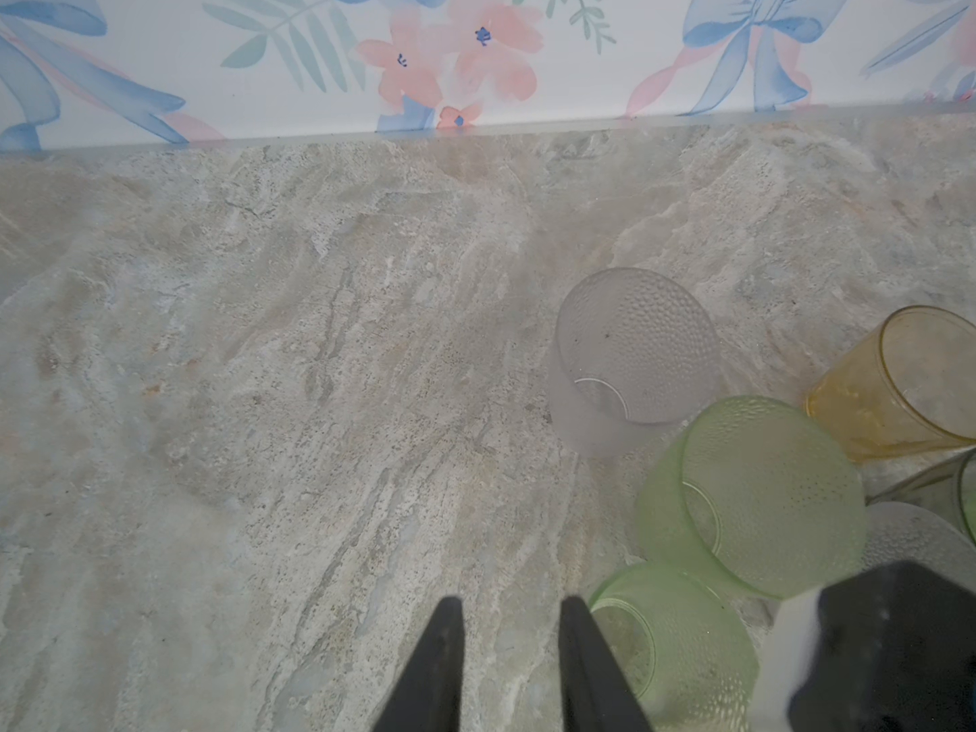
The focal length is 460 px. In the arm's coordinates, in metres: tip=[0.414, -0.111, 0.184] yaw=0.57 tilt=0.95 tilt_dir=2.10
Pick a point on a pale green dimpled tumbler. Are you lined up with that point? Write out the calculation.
Pale green dimpled tumbler: pixel (752, 519)
Spot straight below the gripper: (495, 619)
Error right in the picture ~ 0.101 m
Error up in the picture ~ 0.032 m
Picture right, in the arm's axes = (cos(yaw), sin(yaw)) = (cos(0.57), sin(0.57)) = (0.842, 0.540)
Picture up, in the arm's axes = (-sin(yaw), cos(yaw)) = (-0.540, 0.842)
Move = error right * picture right + error up * picture up = 0.101 * (0.842, 0.540) + 0.032 * (-0.540, 0.842) = (0.068, 0.081) m
Goal = tip + move = (0.414, -0.111) + (0.068, 0.081) = (0.482, -0.030) m
Length of the move = sqrt(0.068**2 + 0.081**2) = 0.106 m
Lined up (within 0.02 m)? 0.106 >= 0.02, so no
